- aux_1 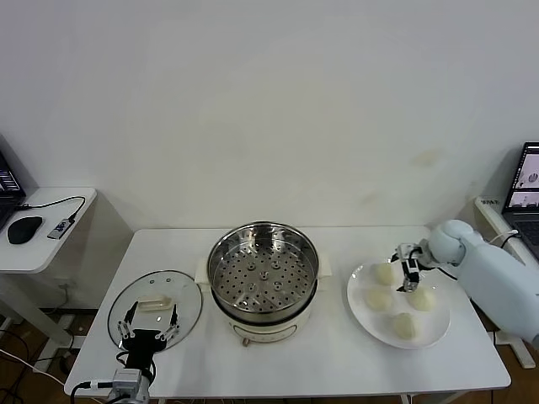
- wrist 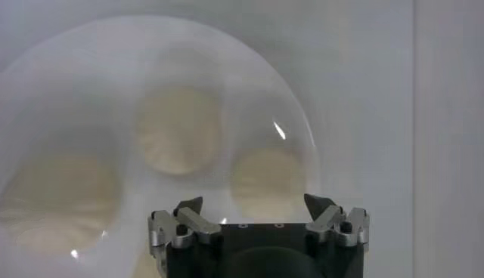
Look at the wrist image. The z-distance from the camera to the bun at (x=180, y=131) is 24.6 cm.
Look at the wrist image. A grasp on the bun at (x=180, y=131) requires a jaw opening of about 8.0 cm.
